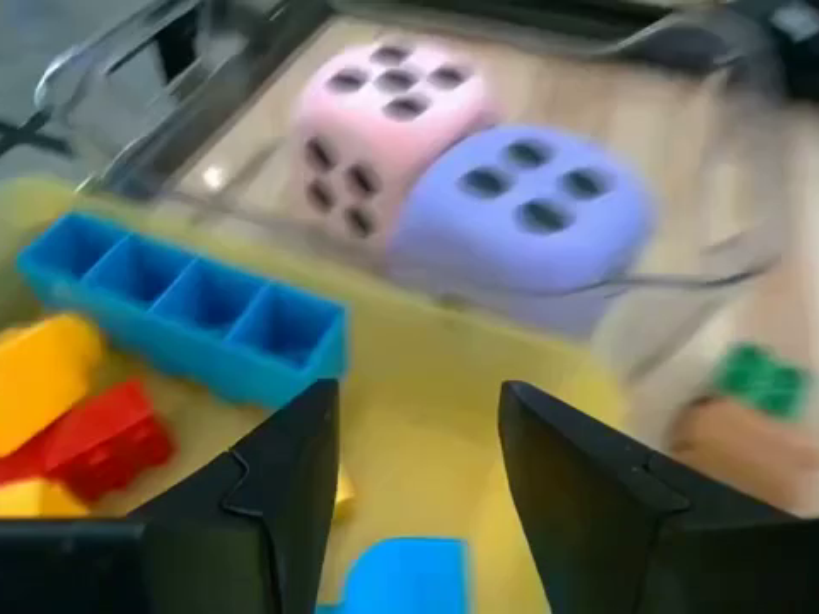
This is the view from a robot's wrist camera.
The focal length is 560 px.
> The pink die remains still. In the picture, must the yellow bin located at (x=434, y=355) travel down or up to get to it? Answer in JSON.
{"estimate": "up"}
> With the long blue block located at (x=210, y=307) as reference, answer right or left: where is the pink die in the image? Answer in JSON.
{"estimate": "right"}
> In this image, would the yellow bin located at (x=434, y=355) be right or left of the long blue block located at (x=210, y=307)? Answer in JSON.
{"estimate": "right"}
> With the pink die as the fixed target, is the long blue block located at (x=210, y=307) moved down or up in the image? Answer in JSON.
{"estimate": "up"}
